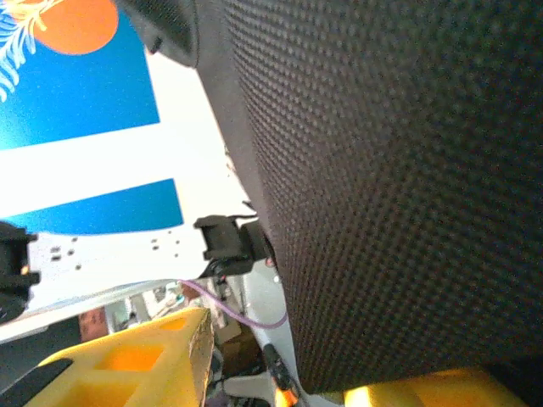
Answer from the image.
**What depth would a depth sensor at the camera report for the spot at (226, 158), in cm? Just the number.**
78.2

**The spot at (221, 342) or the spot at (344, 365), farther from camera?**
spot at (221, 342)

**How far is the spot at (226, 158) located from the spot at (455, 231), in cm? Just the number.**
75.2

**Relative to the camera, is the spot at (91, 330) farther off than the spot at (248, 389)? (Y/N)**
N

**distance from the spot at (248, 389) to the spot at (221, 342), in cm? Just the number.**
51.3

